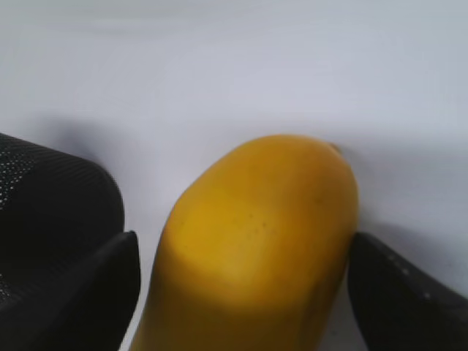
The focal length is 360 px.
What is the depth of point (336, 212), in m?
0.10
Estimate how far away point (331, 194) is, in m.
0.11
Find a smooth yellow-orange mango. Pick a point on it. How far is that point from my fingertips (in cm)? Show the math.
Where the fingertips would meet: at (242, 269), depth ≈ 12.0 cm
Smooth yellow-orange mango: at (251, 261), depth ≈ 9.2 cm
Ahead = object depth - fingertip depth = 9.2 - 12.0 = -2.8 cm
Right of the fingertips ≈ 0.2 cm
Down from the fingertips ≈ -1.0 cm
Straight-line distance = √(ahead² + right² + down²) = √((-2.8)² + 0.2² + (-1.0)²) = 3.0 cm
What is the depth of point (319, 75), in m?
0.16
